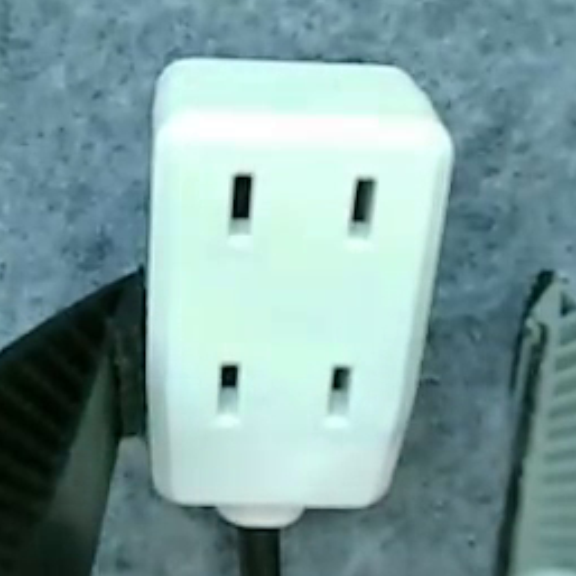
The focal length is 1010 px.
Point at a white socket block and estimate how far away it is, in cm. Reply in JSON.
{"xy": [296, 173], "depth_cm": 10.1}
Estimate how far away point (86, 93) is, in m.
0.119
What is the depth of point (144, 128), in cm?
12.0
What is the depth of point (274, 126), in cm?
9.9
